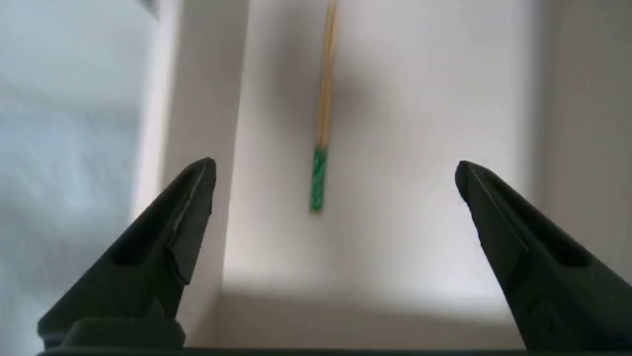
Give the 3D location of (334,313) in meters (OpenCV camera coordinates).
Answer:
(0.020, 0.141, 0.334)

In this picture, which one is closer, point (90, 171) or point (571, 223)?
point (571, 223)

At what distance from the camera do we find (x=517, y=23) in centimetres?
35.5

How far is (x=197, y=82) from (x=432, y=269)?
28.6cm

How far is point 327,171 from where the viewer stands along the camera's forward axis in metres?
0.344

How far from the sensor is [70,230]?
0.807 meters

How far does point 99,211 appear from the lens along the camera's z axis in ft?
2.624

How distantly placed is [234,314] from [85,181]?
2.292 feet

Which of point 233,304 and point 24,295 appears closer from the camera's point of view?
point 233,304

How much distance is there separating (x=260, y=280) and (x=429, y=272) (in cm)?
17.7

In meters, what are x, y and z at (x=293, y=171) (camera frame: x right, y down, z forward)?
(-0.022, -0.007, 0.344)

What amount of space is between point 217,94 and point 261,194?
11.2cm

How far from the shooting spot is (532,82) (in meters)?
0.352

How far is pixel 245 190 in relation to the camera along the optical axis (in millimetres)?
343

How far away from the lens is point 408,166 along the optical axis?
0.335 metres

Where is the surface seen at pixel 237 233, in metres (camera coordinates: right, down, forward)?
(-0.082, 0.059, 0.344)

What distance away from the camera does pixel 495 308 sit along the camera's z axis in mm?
324

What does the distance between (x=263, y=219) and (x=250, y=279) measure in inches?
2.58

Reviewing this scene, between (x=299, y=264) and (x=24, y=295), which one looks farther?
(x=24, y=295)

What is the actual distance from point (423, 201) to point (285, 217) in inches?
5.71

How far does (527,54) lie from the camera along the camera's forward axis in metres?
0.353
